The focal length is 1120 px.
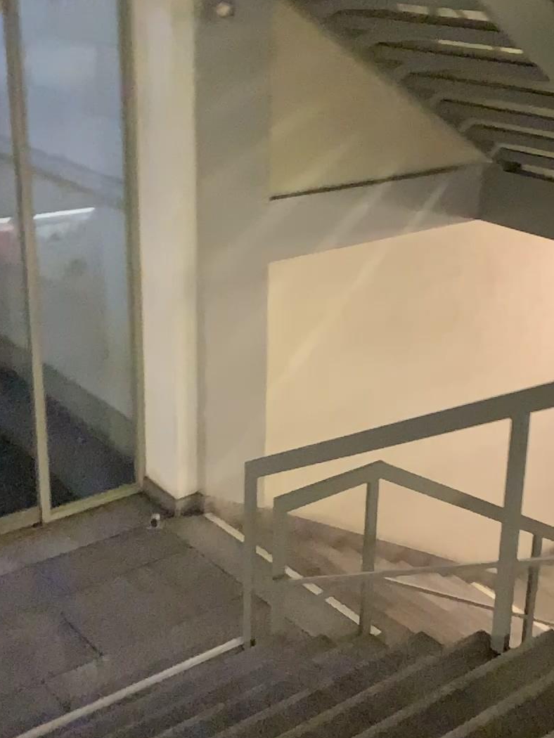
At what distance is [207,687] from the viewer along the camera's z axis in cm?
447

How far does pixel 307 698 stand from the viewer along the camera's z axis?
3.85m

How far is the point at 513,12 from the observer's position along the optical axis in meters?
4.92

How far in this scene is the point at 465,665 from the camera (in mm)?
3614

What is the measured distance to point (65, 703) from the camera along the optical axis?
4906 millimetres

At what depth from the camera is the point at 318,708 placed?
3677 millimetres
